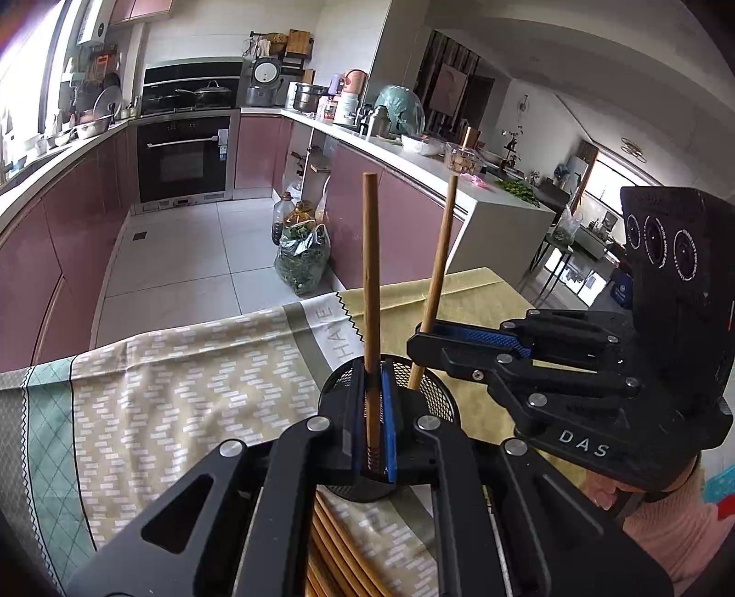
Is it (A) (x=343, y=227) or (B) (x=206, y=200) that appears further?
(B) (x=206, y=200)

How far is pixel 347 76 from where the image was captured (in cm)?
133.4

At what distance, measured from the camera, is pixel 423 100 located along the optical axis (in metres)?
2.871

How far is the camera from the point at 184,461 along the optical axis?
16.7 centimetres

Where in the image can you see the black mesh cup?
(441, 400)

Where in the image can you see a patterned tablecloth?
(184, 391)

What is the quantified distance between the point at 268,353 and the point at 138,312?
1.297 meters

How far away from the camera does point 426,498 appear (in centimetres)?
19.9

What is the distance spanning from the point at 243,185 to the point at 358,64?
1336 millimetres

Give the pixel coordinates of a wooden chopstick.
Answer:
(370, 293)

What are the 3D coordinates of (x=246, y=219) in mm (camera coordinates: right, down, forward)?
(-924, -572, 1917)

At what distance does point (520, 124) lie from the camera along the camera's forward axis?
3626mm

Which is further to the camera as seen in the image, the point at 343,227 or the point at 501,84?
the point at 501,84

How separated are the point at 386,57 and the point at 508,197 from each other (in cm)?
128.9

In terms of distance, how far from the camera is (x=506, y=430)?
268 mm

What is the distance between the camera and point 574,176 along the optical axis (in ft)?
15.528

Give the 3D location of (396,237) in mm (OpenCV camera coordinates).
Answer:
(89, -206, 975)

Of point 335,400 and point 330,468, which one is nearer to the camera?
point 330,468

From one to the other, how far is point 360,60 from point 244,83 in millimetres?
1133

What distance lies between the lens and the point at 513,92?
3.189 m
